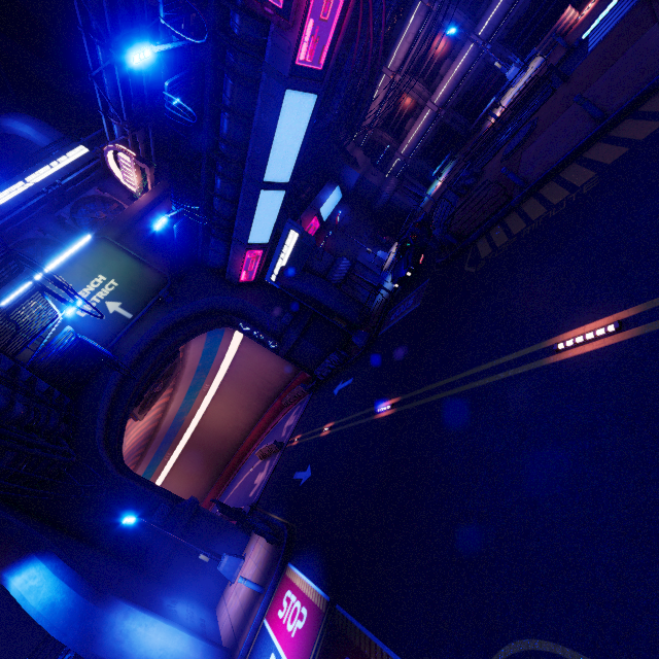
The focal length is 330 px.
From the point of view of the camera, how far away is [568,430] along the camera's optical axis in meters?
5.48

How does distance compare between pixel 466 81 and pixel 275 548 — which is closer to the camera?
pixel 275 548

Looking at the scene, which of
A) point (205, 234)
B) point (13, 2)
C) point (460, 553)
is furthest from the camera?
point (13, 2)

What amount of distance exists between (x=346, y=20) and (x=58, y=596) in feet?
70.4

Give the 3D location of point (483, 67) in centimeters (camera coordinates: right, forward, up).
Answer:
(1185, 2538, 2018)

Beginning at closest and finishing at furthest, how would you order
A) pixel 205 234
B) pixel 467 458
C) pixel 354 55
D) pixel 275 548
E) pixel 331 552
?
pixel 467 458, pixel 331 552, pixel 354 55, pixel 275 548, pixel 205 234

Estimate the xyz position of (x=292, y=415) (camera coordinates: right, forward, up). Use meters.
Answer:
(-3.33, 30.00, -7.83)

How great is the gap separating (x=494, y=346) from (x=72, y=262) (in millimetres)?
23979

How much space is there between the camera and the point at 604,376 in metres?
5.46

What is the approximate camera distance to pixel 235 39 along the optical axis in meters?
11.6

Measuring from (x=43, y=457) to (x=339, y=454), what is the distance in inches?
404

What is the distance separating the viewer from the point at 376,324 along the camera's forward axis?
20.4 m

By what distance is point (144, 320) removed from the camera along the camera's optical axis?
21.4 m

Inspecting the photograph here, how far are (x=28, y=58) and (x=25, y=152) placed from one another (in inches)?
510

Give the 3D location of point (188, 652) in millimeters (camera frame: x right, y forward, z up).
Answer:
(-4772, 11188, -10960)

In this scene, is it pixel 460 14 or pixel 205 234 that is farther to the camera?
pixel 460 14

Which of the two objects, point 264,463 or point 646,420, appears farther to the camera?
point 264,463

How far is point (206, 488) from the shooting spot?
46969 millimetres

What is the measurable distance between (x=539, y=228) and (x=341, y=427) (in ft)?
37.4

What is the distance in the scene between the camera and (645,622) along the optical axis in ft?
11.5

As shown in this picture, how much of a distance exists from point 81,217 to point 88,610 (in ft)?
82.4

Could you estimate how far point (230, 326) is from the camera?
28328 millimetres

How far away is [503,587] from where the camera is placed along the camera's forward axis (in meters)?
5.00
